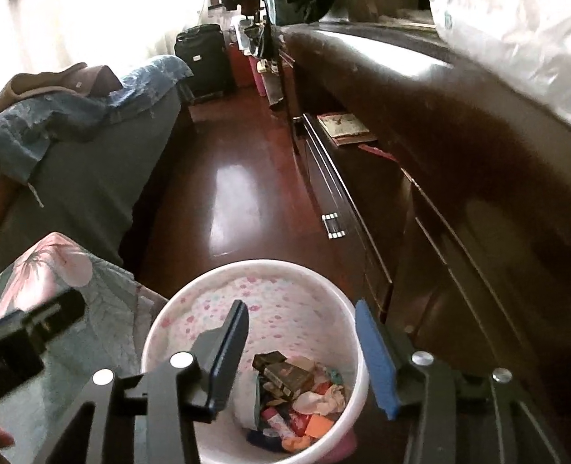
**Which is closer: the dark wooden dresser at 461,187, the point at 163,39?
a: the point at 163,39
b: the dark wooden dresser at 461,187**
b

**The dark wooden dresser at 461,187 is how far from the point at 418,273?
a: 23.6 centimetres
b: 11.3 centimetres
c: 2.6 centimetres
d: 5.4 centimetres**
b

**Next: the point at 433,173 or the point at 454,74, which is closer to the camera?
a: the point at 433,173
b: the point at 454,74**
b

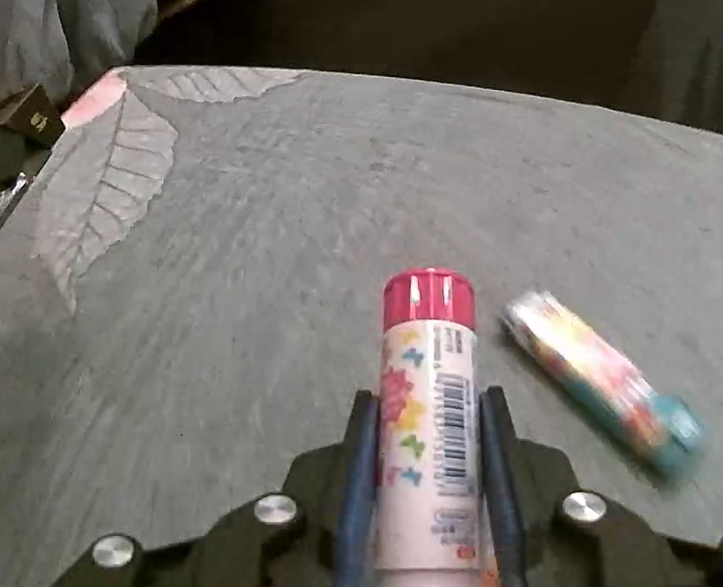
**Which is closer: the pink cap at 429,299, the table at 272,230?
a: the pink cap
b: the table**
a

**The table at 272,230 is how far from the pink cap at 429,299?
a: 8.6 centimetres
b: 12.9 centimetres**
b

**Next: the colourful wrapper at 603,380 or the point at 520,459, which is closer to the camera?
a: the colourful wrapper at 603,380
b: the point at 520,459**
b

